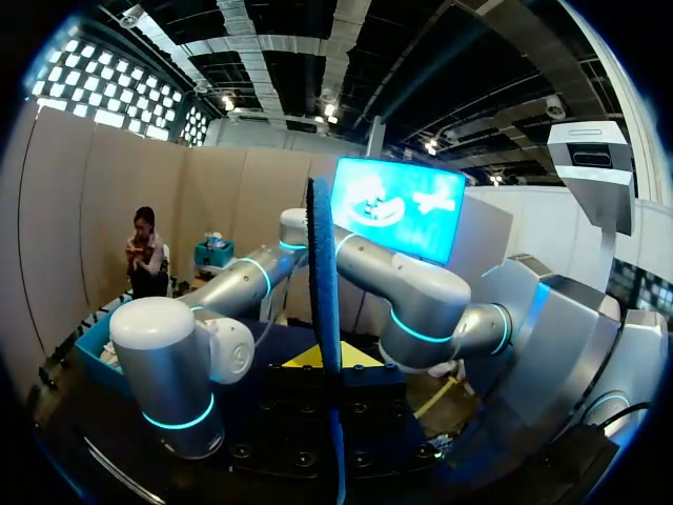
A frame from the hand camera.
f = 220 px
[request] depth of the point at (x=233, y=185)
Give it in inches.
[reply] Approximately 86.8 in
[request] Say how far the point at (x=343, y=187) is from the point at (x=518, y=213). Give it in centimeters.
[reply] Approximately 222.2 cm
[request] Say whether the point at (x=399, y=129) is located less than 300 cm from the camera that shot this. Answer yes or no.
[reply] No
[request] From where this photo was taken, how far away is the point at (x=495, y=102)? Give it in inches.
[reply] Approximately 98.0 in
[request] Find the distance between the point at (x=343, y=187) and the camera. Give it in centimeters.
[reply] Approximately 175.6 cm
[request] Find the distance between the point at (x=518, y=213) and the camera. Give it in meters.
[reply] Approximately 2.013 m
